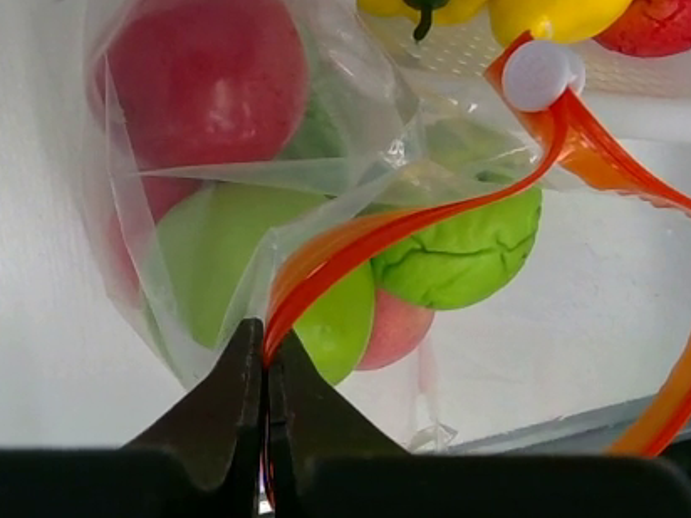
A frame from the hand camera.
The camera depth at point (663,346) is fifty centimetres.
Point (515,217) sits twenty-three centimetres from the camera.
Seen from the camera, point (621,218) lies at a depth of forty-four centimetres.
Ranking point (472,81) and point (503,389) by depth, the farther comes out as point (503,389).
The vector from point (621,218) to point (515,217) has a length of twenty-four centimetres.
The z-distance from the camera to point (571,93) is sixteen centimetres.
From the look of it, point (62,349) is thirty-three centimetres from the camera.
